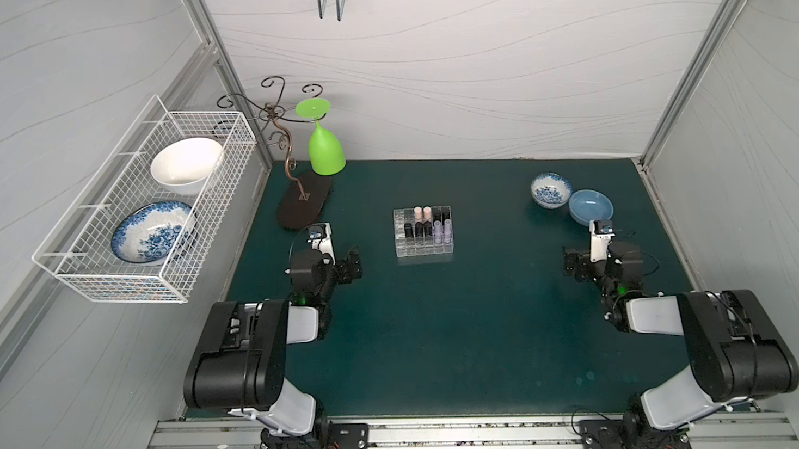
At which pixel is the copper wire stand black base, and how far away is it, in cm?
(298, 208), 110.4 cm
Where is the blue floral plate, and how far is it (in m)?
(147, 233), 0.654 m
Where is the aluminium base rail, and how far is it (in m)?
(399, 444), 0.758 m
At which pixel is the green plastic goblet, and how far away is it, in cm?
(327, 158), 94.1 cm
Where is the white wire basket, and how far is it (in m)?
(146, 221), 0.654 m
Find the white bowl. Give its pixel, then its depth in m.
(186, 172), 0.719 m
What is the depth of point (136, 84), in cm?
73.2
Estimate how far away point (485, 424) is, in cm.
78.2
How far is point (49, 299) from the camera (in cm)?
53.5
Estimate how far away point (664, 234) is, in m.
1.082
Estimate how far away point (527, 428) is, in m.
0.782
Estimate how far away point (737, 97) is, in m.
0.915
